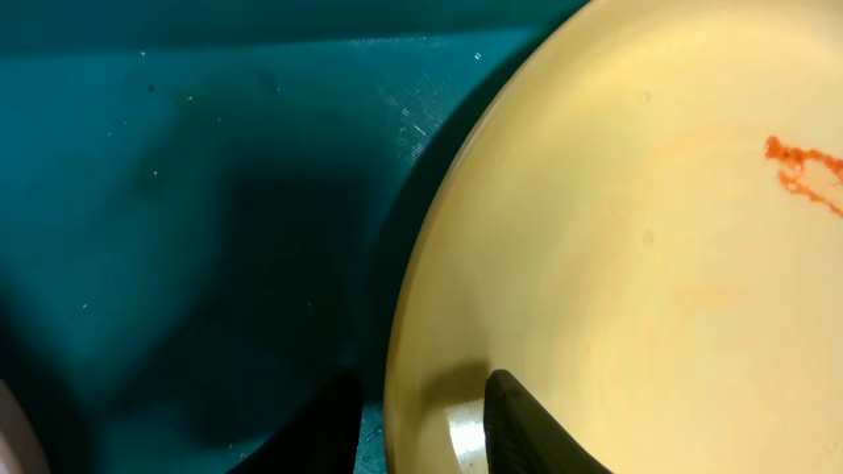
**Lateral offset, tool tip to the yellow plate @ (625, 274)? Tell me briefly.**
I'd say 5.0 cm right.

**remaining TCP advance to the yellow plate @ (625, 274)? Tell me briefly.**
About 1.9 cm.

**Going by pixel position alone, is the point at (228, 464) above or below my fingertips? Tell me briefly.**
In the photo, the point at (228, 464) is below the fingertips.

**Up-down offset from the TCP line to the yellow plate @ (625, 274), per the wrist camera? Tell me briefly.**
Just 1.8 cm up.

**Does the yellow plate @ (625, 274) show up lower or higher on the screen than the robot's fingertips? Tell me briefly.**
In the photo, the yellow plate @ (625, 274) appears higher than the robot's fingertips.

